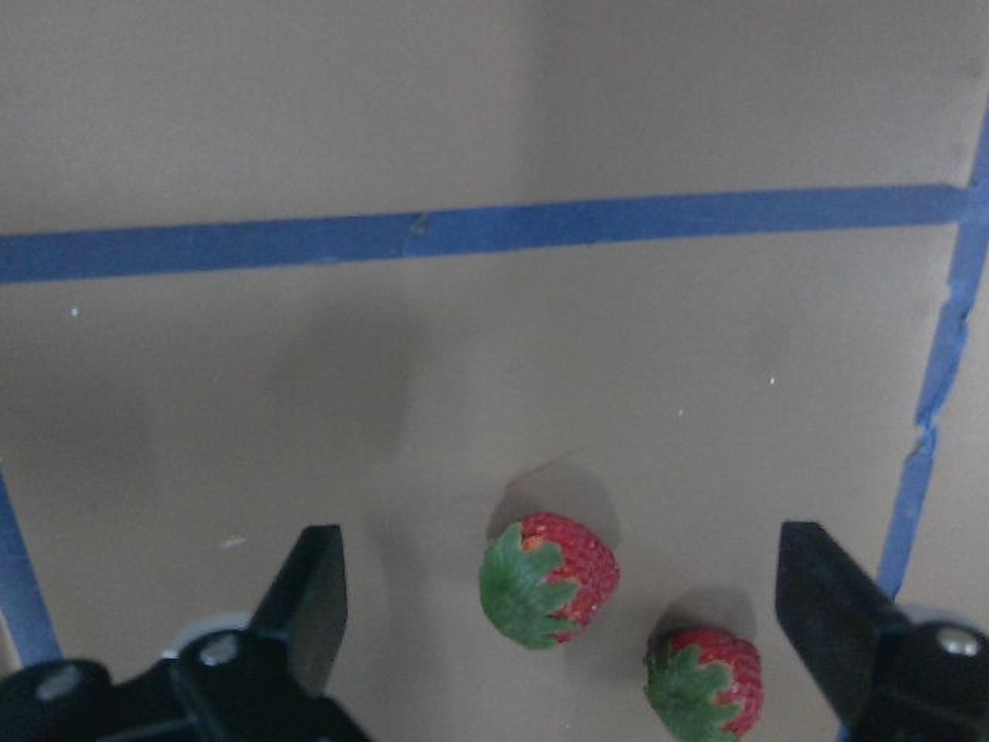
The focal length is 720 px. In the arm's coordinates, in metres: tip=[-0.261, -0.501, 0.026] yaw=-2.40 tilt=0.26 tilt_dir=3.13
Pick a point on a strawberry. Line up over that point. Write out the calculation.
Strawberry: at (547, 575)
Spot straight below the gripper: (532, 479)
Gap right in the image ≈ -0.002 m
Gap up in the image ≈ -0.010 m
Image right, in the arm's axes = (cos(yaw), sin(yaw)) = (cos(-2.40), sin(-2.40)) = (-0.737, -0.675)
Image up, in the arm's axes = (-sin(yaw), cos(yaw)) = (0.675, -0.737)
Move = gap right × image right + gap up × image up = -0.002 × (-0.737, -0.675) + (-0.010) × (0.675, -0.737) = (-0.005, 0.009) m
Goal = tip + move = (-0.261, -0.501) + (-0.005, 0.009) = (-0.266, -0.492) m
Distance to move = √((-0.005)² + 0.009²) = 0.010 m
Lined up before the move (within 0.02 m)? 0.010 < 0.02, so yes
